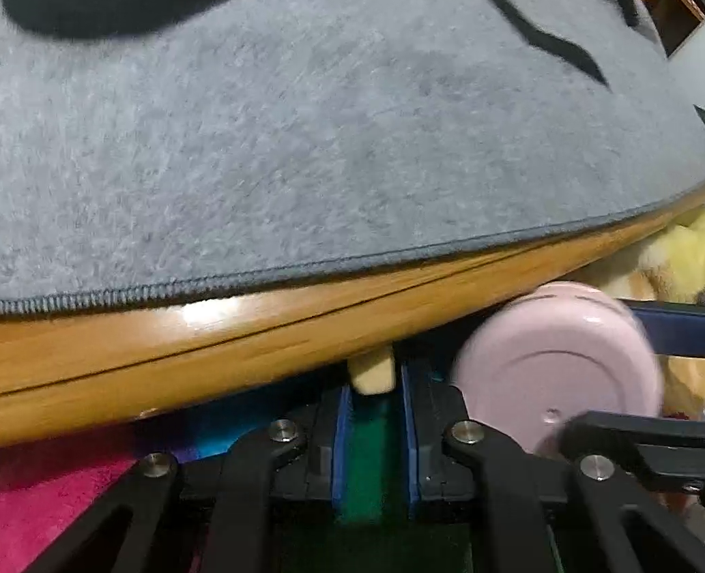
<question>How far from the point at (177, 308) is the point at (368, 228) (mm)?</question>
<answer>43 mm</answer>
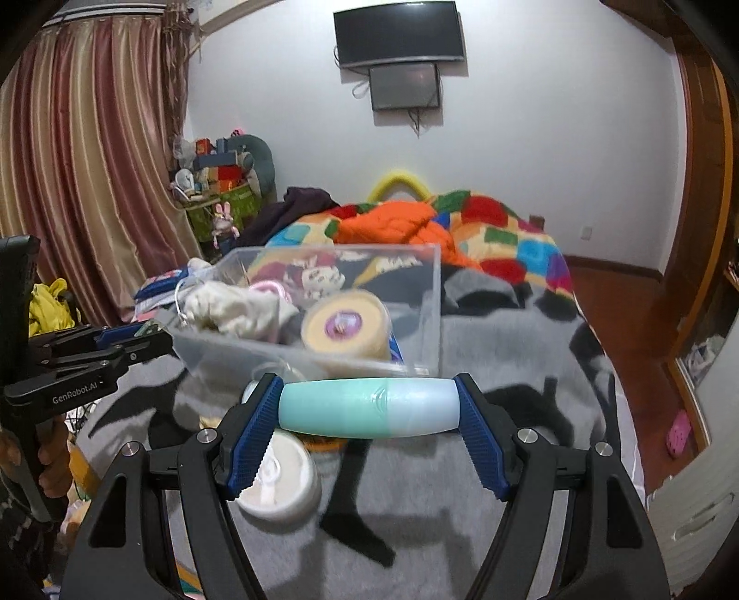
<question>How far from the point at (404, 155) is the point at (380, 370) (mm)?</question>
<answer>1712 mm</answer>
